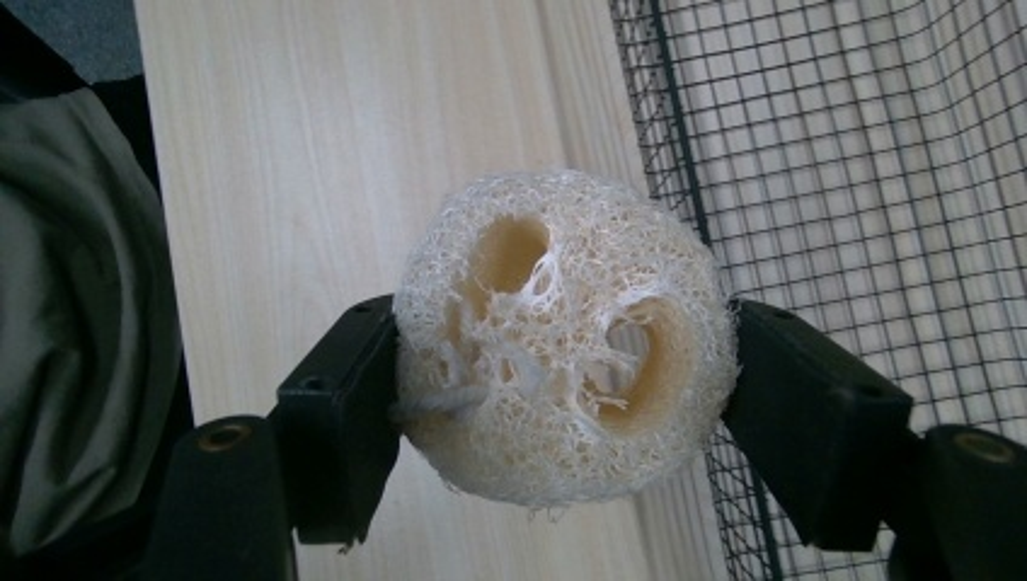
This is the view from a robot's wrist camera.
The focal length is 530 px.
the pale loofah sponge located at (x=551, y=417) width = 56 millimetres.
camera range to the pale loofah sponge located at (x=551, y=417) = 82 millimetres.
